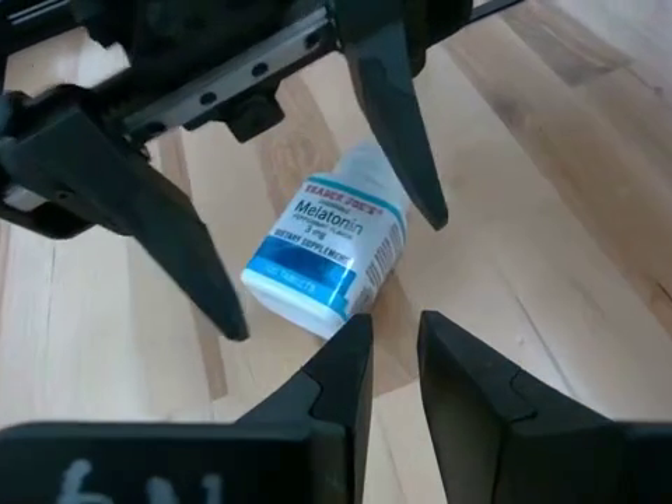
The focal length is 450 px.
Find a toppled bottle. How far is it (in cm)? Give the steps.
Pixel: (325, 259)
Edge pixels: (290, 202), (389, 272)
Size in the image = √((389 - 290)² + (272 - 202)²) = 121 px
Real size ≈ 5.1 cm
Distance = focal length · real size / size in the image = 450 · 5.1 / 121 = 19.0 cm
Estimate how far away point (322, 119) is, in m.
0.281
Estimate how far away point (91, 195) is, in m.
0.132
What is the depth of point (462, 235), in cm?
21.9
